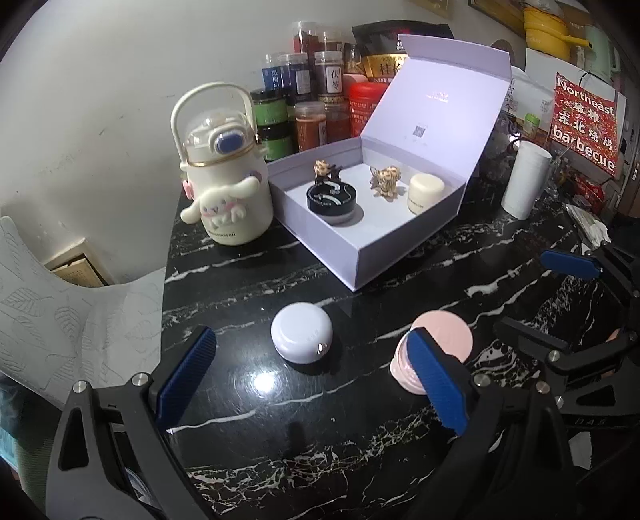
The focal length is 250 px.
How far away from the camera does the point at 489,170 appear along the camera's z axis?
40.2 centimetres

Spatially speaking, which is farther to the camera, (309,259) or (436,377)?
(309,259)

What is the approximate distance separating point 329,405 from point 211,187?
236mm

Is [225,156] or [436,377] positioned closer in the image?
[436,377]

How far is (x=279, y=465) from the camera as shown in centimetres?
13.7

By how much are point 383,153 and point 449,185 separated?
5.43 inches

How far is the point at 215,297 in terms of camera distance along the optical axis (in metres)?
0.26

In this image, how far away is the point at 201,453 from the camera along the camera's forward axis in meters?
0.14

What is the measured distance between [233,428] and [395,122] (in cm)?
48.2

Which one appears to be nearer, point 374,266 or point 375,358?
point 375,358

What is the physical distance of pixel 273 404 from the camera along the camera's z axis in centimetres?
17.5

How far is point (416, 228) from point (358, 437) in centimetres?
21.8

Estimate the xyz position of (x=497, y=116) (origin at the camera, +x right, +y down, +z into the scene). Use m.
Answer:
(0.281, -0.212, 0.248)

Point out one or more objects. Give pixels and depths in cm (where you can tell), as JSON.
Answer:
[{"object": "black jar", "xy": [330, 197], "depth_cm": 31.3}, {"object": "red barbecue sign", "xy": [583, 123]}, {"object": "pink round case", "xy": [440, 339]}, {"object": "cream jar", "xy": [426, 192], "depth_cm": 29.5}, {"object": "cream cartoon water bottle", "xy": [224, 176]}, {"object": "lavender round case", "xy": [300, 331], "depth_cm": 18.5}]

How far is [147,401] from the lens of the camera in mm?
57

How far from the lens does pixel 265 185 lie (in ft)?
0.92

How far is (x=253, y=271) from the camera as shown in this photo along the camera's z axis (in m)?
0.28

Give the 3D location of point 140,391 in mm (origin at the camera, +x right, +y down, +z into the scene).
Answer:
(-58, 46, 59)
